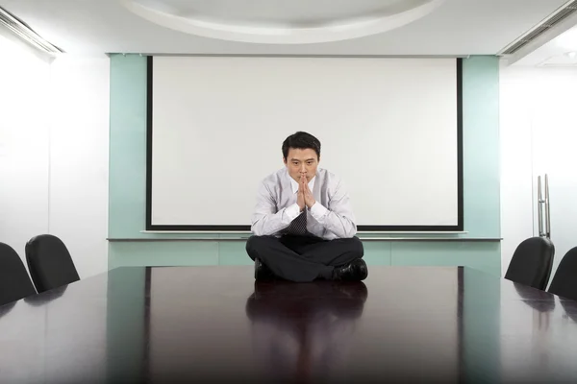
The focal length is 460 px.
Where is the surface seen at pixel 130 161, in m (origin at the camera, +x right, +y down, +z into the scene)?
(-1.70, -0.33, 4.88)

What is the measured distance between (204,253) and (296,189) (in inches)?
88.1

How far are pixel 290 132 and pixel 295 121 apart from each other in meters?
0.12

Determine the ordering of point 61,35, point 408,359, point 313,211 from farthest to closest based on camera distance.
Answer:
point 61,35 > point 313,211 > point 408,359

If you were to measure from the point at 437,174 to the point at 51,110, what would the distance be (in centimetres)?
424

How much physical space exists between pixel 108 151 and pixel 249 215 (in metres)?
1.70

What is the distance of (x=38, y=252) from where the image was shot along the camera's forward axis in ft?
7.66

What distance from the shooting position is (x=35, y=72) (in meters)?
4.79

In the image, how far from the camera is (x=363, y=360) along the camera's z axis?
100 centimetres

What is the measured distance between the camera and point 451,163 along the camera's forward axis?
16.1ft

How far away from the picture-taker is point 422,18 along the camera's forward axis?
3.91 metres

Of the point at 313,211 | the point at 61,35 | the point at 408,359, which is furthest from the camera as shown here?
the point at 61,35

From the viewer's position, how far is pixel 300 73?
4891 mm

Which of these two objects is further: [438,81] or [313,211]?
[438,81]

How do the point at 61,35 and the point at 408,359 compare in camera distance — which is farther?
the point at 61,35

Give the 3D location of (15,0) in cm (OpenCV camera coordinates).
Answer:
(-213, -150, 355)

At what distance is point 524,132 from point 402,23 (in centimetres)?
198

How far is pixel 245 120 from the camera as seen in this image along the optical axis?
4.88 m

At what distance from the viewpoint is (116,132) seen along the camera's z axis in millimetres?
4875

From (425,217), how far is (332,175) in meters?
2.24

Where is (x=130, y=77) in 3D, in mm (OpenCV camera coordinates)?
(-1696, -1232, 4879)

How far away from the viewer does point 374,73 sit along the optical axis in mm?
4922
